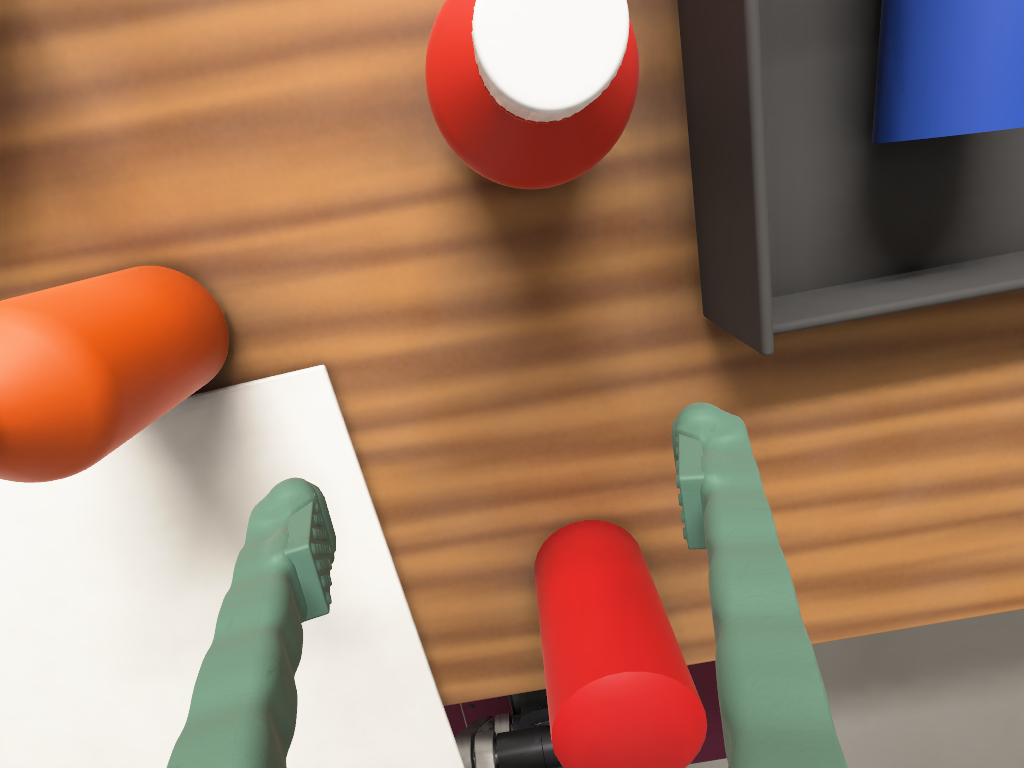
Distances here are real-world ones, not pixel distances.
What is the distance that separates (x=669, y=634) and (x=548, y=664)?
45 millimetres

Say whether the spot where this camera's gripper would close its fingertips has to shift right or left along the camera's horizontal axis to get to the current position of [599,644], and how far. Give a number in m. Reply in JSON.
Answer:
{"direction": "right", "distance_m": 0.033}

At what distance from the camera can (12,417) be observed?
15.0cm

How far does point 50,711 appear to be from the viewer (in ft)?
0.987

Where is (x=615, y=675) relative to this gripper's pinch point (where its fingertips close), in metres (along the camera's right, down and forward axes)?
(0.036, 0.066, 0.021)

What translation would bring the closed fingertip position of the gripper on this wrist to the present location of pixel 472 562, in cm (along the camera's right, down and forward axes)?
(-1.5, 5.6, 11.2)

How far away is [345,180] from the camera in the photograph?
8.94 inches

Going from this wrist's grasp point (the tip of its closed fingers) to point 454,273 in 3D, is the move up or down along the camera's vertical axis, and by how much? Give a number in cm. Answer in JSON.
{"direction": "up", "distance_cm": 7.1}

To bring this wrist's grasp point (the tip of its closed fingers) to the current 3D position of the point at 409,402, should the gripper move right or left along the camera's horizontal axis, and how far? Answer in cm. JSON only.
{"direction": "left", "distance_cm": 4.0}

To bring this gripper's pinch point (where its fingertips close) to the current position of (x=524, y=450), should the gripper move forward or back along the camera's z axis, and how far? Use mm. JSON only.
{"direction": "forward", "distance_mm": 94}

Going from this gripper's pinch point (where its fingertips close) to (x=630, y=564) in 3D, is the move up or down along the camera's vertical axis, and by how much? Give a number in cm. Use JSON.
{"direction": "down", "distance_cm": 4.8}

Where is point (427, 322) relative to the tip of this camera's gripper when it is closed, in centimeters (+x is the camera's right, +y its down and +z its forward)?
(-3.1, -5.2, 7.4)

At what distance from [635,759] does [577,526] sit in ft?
0.317

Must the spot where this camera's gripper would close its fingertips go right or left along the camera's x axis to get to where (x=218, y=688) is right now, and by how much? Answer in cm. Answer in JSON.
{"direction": "left", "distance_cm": 4.2}

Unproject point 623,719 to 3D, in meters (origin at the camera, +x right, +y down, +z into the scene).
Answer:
(0.035, 0.107, 0.192)

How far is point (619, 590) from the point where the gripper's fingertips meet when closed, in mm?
90

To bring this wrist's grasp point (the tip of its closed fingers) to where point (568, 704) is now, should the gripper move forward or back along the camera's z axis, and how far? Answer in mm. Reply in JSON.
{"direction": "forward", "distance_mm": 24}

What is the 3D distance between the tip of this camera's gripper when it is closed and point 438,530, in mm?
117

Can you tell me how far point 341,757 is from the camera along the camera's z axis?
316 millimetres

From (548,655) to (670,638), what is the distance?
0.147ft
